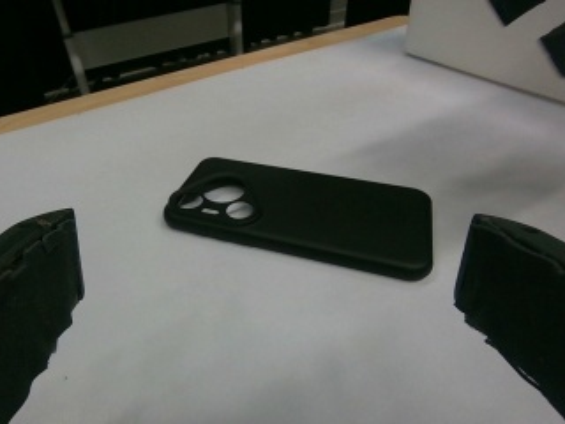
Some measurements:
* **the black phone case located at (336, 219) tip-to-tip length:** 0.16 metres.
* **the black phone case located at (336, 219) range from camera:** 0.24 metres.
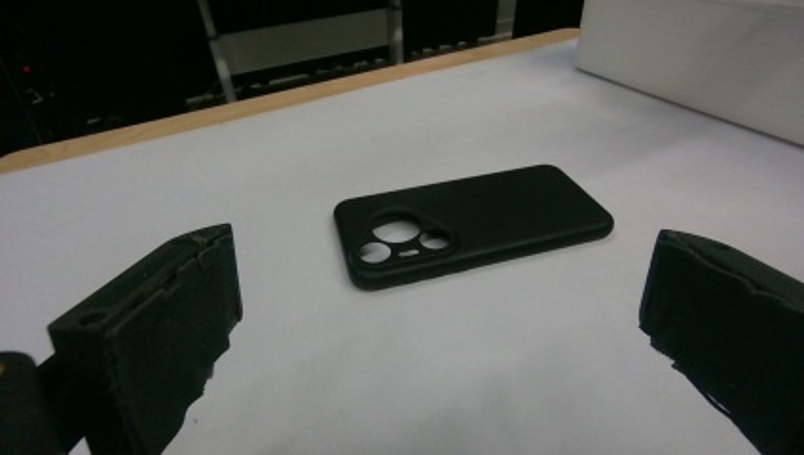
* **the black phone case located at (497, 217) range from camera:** 0.25 metres.
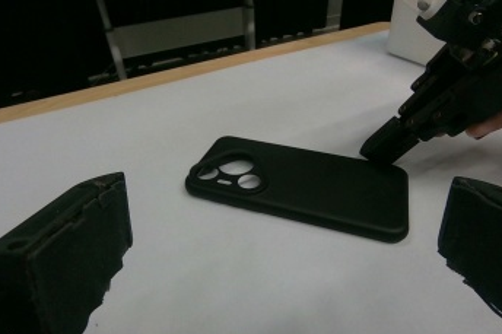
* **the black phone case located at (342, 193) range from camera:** 0.23 metres.
